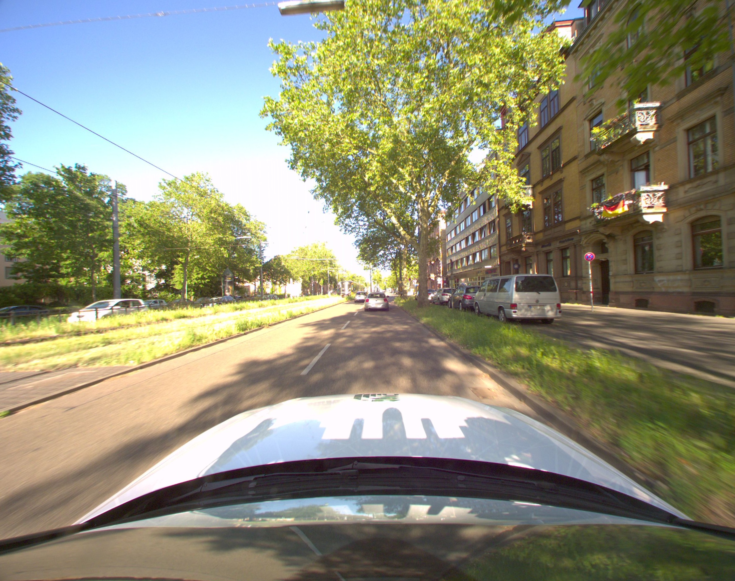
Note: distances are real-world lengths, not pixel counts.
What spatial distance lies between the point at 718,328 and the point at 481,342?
7989 mm

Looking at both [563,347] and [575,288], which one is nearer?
[563,347]

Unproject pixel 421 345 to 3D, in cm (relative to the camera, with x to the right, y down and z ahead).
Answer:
(137, 155, 766)

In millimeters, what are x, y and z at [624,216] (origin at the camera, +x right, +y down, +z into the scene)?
(11932, -3405, 13036)

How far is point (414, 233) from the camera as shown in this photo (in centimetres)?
3566

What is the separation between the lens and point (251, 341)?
8.67 metres

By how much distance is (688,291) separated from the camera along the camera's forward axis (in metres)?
11.5

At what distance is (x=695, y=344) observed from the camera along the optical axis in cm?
616

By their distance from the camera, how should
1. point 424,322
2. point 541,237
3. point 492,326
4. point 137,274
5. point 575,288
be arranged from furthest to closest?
point 137,274
point 541,237
point 575,288
point 424,322
point 492,326

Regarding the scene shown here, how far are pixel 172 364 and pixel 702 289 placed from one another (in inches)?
723

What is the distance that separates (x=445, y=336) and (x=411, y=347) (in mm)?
1631

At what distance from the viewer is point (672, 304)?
39.5ft

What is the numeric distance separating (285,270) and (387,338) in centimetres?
5937

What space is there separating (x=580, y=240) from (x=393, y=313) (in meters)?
12.8

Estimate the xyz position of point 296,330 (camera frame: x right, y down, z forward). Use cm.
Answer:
(-299, 162, 1075)

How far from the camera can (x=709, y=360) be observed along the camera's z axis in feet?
15.5

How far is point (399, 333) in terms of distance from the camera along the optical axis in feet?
31.9

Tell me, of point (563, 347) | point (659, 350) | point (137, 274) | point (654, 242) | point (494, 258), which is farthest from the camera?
point (137, 274)

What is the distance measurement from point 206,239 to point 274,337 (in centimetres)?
3110

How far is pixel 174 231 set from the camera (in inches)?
1305

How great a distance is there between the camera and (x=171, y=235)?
3387cm

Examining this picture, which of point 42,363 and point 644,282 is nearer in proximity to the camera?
point 42,363
